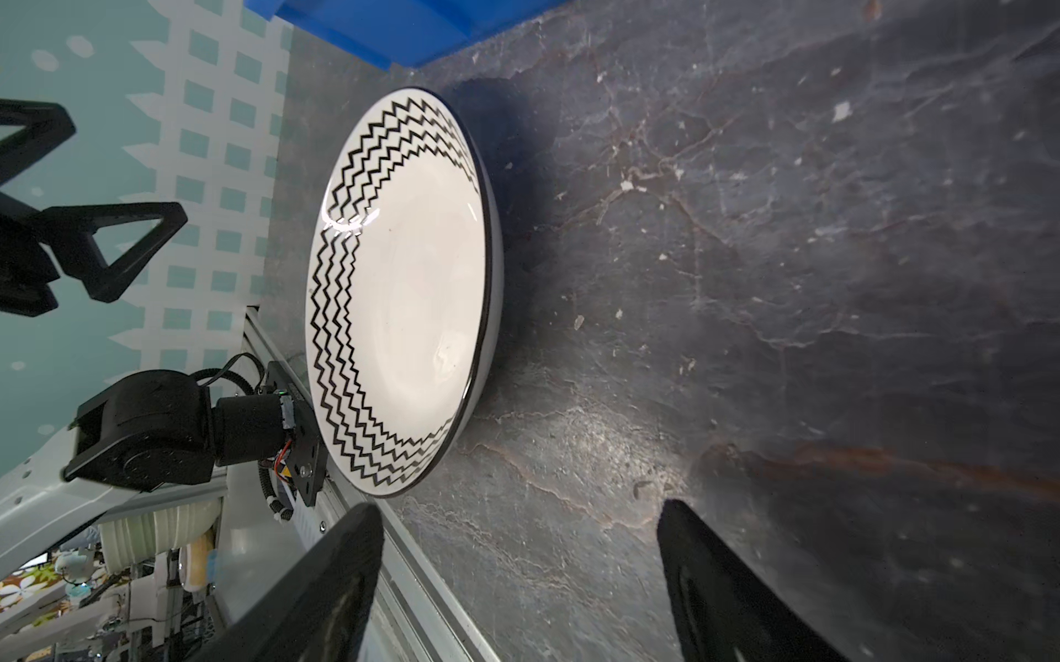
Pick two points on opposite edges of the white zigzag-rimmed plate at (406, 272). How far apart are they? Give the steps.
True size ≈ 18.9 cm
Opposite edges: (391, 495), (417, 89)
Size in pixels = √((417 - 391)² + (495 - 89)²) = 407 px
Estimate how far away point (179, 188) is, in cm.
52.7
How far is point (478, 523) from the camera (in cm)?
19.6
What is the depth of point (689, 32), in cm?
13.2
